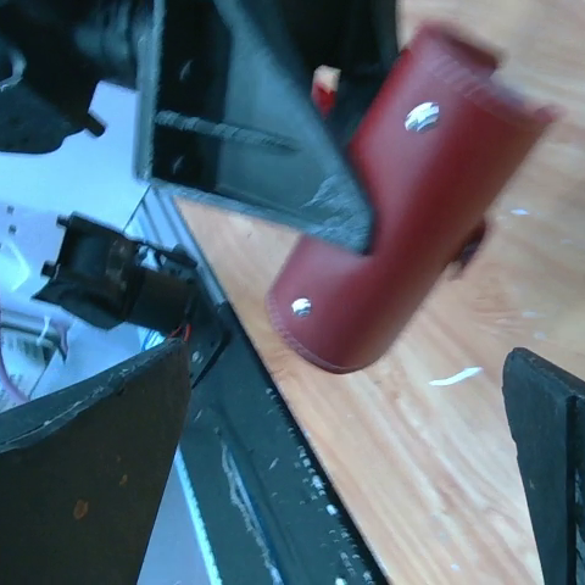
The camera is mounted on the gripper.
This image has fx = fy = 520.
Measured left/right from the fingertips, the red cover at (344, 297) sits 0.1 cm left.
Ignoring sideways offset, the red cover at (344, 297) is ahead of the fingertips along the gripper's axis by 1.9 cm.
